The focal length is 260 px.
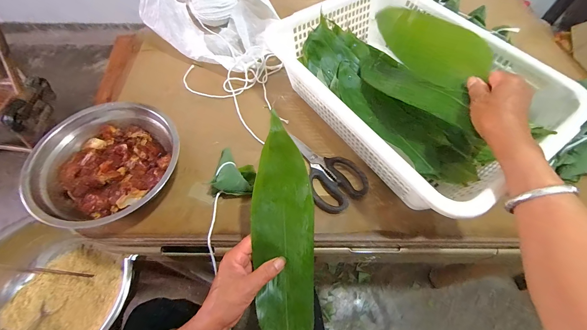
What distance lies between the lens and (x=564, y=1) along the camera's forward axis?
1.55m

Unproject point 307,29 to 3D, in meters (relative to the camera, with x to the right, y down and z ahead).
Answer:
(0.027, -0.258, 0.501)

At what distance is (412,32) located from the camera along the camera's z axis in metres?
0.47

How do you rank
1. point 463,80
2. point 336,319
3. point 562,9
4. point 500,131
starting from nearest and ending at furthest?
point 500,131 → point 463,80 → point 336,319 → point 562,9

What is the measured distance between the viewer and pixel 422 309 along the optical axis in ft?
3.35

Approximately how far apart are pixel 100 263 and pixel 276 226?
568 millimetres

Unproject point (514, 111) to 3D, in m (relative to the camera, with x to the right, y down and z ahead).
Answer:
(0.253, -0.061, 0.302)

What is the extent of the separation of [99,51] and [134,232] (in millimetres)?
2020

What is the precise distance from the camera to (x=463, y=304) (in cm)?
105.0

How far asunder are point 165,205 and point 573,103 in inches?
25.20

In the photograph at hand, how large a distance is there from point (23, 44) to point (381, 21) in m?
2.42

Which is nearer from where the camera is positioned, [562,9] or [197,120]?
[197,120]

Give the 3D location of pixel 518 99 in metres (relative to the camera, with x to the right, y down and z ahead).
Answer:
(0.266, -0.078, 0.311)

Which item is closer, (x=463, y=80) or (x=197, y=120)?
(x=463, y=80)

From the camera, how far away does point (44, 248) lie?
0.62m

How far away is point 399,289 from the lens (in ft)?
3.45

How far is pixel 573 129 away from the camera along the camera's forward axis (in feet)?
1.16

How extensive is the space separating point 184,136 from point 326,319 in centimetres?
89.5

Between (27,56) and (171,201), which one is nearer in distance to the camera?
(171,201)

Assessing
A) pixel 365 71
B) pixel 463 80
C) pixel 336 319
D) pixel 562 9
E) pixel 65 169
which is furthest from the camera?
pixel 562 9

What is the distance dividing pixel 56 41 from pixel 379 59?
7.872 feet

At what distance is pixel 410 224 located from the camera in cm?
41.1

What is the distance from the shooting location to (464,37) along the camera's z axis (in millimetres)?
394
